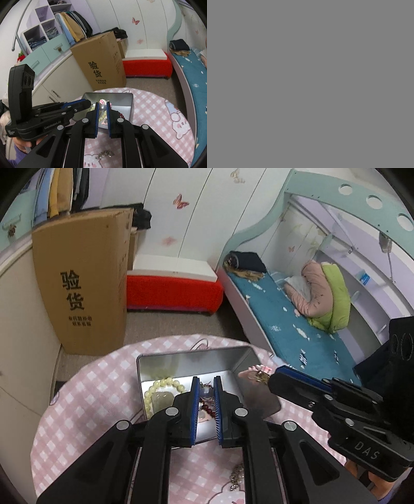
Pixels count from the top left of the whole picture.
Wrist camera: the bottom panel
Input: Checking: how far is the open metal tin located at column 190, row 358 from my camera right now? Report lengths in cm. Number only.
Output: 18.2
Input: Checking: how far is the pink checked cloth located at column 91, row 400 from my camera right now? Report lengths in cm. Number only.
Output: 15.5
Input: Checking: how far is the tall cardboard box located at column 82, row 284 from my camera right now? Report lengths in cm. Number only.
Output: 51.4
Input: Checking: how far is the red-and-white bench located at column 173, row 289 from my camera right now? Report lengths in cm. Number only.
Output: 111.8
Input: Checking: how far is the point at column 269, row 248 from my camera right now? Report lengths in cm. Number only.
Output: 135.2
